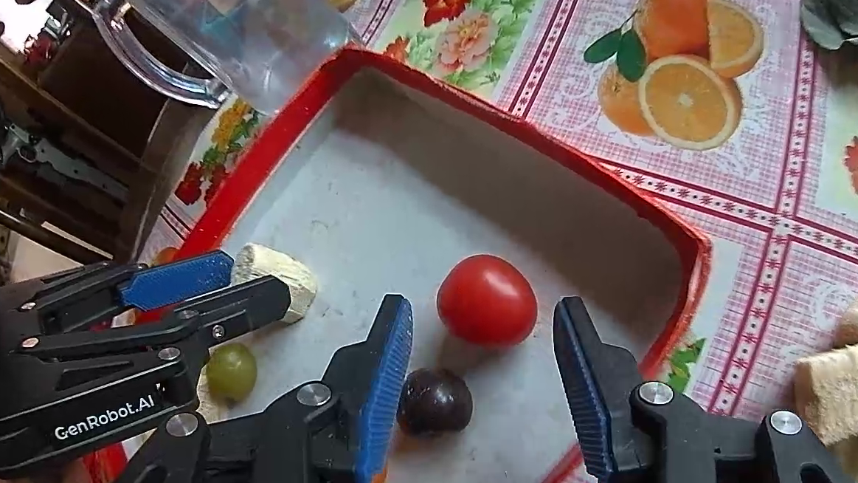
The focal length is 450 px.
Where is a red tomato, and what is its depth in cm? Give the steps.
Pixel: (484, 297)
Opposite edges: (445, 280), (533, 324)
Size in pixels = sqrt((533 - 445)^2 + (324 - 280)^2) = 98 px
Actual size ≈ 3.3 cm
Distance = focal length * actual size / size in pixels = 450 * 3.3 / 98 = 15.2 cm
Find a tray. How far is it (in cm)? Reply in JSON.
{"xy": [385, 173], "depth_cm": 21.4}
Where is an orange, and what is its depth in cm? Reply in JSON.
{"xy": [688, 107], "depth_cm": 17.5}
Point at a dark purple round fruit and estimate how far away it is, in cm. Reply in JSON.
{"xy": [434, 397], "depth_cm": 14.0}
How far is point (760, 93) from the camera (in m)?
0.164
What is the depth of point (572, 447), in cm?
13.6
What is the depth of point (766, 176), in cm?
15.1
